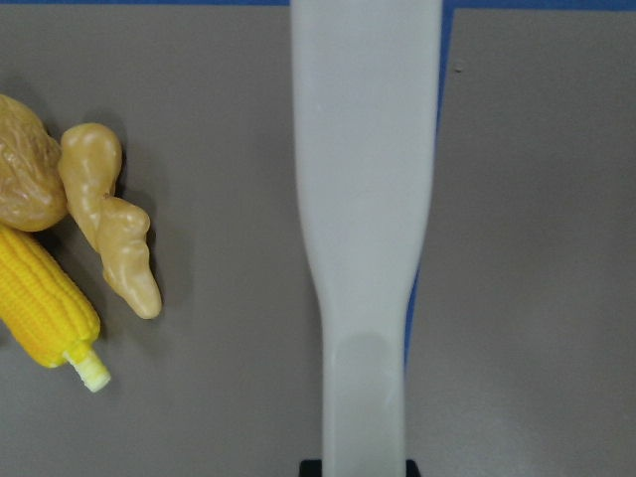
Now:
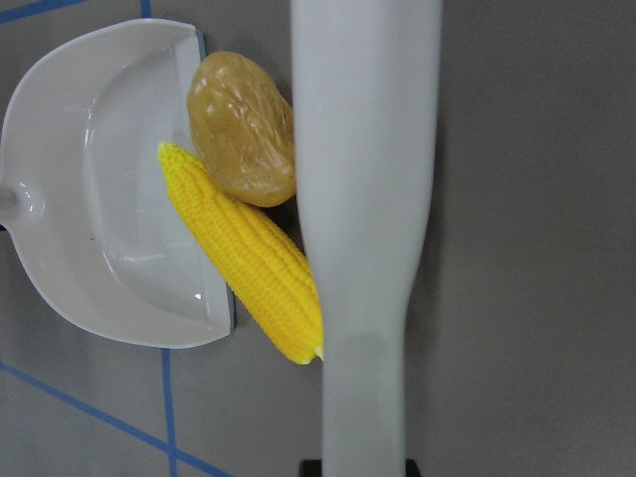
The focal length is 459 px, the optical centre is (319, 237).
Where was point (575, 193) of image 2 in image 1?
[260, 234]
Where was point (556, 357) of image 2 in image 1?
[249, 353]
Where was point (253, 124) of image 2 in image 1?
[11, 159]
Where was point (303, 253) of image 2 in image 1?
[65, 270]
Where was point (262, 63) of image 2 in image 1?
[34, 102]
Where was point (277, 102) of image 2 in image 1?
[40, 140]
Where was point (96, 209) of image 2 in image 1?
out of view
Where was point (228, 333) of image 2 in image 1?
out of view
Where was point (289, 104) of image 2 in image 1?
[57, 141]
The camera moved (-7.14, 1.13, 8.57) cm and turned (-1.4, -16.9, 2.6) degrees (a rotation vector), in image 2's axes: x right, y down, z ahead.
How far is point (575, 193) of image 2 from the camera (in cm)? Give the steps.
Same point in image 1: (260, 234)
Lens distortion: small
Corrected for the turn = (260, 234) rotated by (1.4, 16.9, -2.6) degrees = (396, 222)
Parallax in x = 396 − 575 = -179 px
Pixels from centre = 396 − 319 = 77 px
Depth = (focal length × move right − pixels from centre × move ahead) / parallax = (459 × (-7.14) − 77 × 8.57) / (-179) = (-3277.26 − 659.89) / (-179) = -3937.15 / (-179) = 22.0 cm
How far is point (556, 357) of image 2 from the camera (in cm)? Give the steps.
Same point in image 1: (249, 353)
Lens distortion: small
Corrected for the turn = (249, 353) rotated by (1.4, 16.9, -2.6) degrees = (390, 341)
Parallax in x = 390 − 556 = -166 px
Pixels from centre = 390 − 319 = 71 px
Depth = (focal length × move right − pixels from centre × move ahead) / parallax = (459 × (-7.14) − 71 × 8.57) / (-166) = (-3277.26 − 608.47) / (-166) = -3885.73 / (-166) = 23.4 cm
